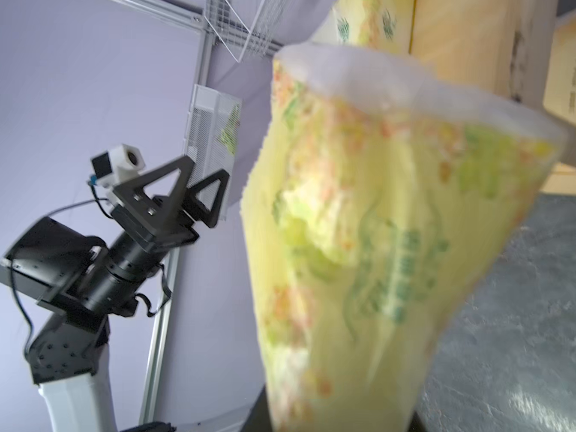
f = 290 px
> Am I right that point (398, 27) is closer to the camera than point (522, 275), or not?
Yep
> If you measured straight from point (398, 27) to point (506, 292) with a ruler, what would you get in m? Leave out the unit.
0.306
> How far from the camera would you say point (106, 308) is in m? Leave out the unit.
0.380
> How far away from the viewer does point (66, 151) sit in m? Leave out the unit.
0.723
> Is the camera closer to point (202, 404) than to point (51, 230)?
Nope
